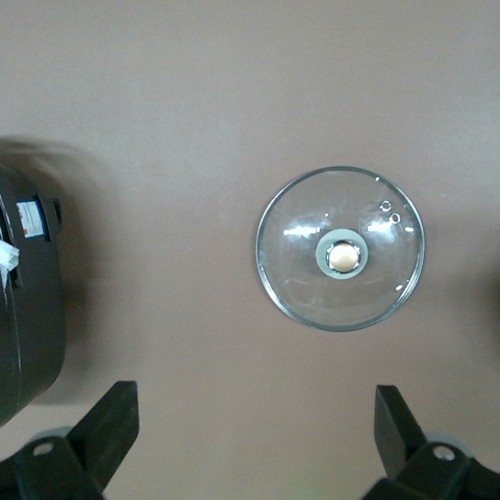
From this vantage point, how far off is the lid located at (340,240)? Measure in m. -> 0.54 m.
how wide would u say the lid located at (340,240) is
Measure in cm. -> 24 cm.
